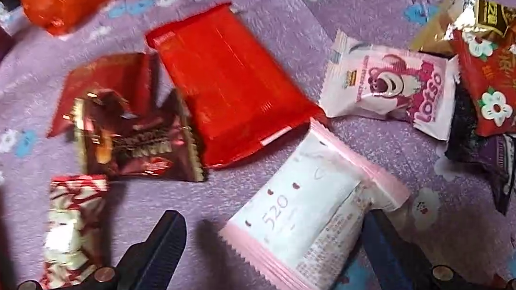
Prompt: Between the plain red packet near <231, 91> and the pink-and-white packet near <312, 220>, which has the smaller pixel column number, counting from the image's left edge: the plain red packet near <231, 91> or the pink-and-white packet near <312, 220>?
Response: the plain red packet

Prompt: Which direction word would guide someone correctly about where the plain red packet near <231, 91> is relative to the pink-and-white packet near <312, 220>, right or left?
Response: left

